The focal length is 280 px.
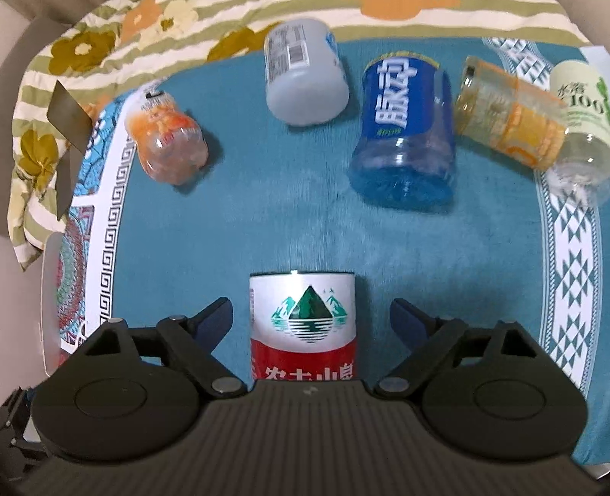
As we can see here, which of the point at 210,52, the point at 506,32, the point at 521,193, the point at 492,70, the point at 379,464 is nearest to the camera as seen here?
the point at 379,464

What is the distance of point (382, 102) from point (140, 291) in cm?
22.7

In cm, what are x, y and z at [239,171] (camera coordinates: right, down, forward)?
(-5.2, -5.0, 20.5)

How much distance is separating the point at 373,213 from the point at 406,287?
5.4cm

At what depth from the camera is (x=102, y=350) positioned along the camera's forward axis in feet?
0.220

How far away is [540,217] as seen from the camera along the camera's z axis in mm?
160

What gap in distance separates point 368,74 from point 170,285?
0.675 feet

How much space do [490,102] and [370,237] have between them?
12.1cm

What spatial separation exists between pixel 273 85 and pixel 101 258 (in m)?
0.224

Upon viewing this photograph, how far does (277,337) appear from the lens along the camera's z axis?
131mm

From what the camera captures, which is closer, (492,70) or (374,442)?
(374,442)

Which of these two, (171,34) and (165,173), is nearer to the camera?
(165,173)

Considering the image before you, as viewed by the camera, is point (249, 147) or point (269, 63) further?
point (249, 147)

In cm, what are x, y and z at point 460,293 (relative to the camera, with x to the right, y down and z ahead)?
(10.0, 3.7, 16.6)

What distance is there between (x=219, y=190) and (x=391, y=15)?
448 mm

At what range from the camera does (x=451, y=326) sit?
0.269 feet

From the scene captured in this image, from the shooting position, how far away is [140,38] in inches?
24.08

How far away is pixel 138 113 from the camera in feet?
0.595

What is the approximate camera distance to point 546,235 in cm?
15.6

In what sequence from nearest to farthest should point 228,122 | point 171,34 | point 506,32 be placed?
point 228,122 < point 506,32 < point 171,34

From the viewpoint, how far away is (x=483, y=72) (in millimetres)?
133

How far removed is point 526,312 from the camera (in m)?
0.151

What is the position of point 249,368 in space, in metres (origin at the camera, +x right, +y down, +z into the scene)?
(-0.040, 0.087, 0.173)
